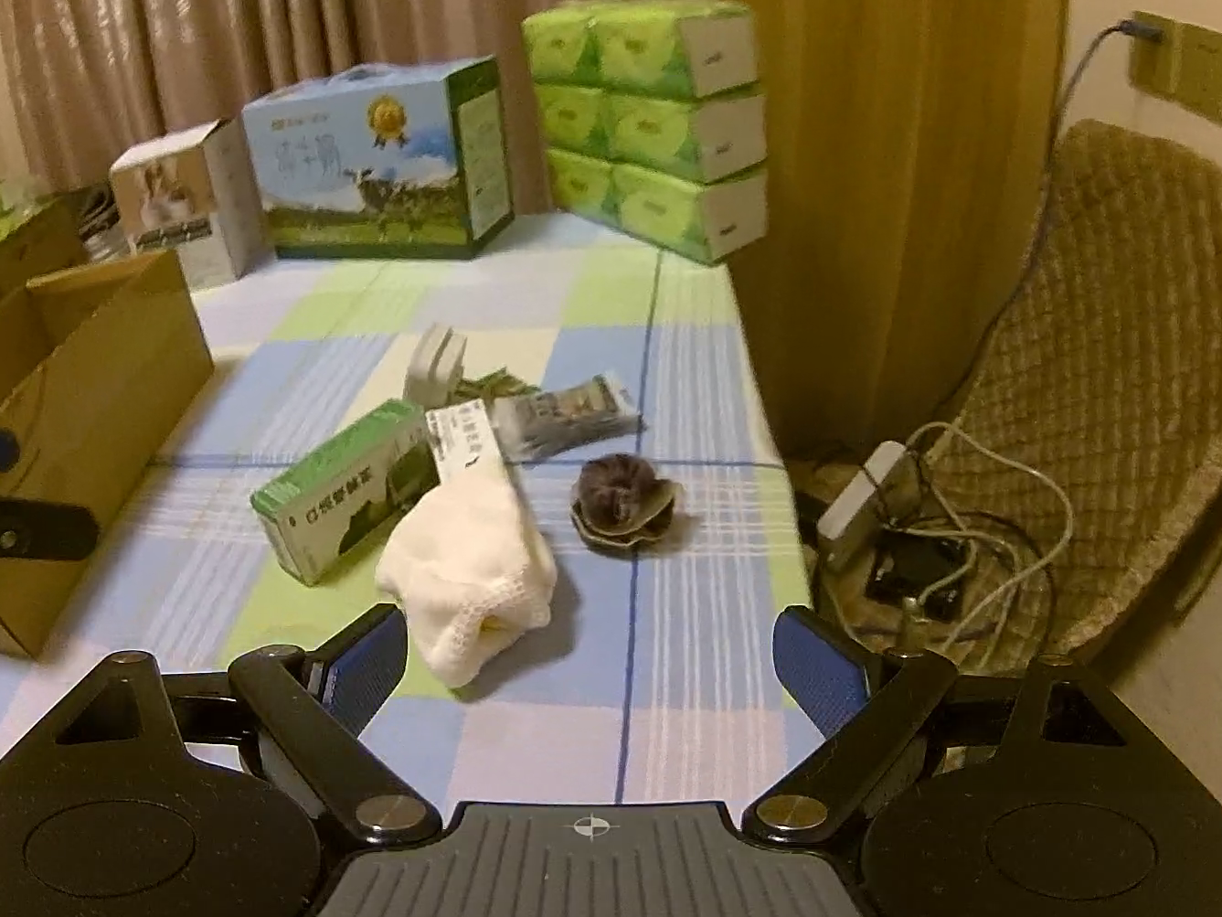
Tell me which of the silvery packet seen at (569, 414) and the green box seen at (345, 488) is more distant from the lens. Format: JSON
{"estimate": "silvery packet"}
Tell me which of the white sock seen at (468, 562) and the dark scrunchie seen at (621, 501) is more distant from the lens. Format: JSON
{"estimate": "dark scrunchie"}
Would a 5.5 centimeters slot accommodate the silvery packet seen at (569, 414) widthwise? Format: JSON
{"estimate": true}
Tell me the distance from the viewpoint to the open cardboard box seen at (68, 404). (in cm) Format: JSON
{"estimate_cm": 36.6}
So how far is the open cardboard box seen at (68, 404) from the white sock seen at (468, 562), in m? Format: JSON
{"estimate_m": 0.314}
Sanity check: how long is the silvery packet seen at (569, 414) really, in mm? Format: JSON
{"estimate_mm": 89}
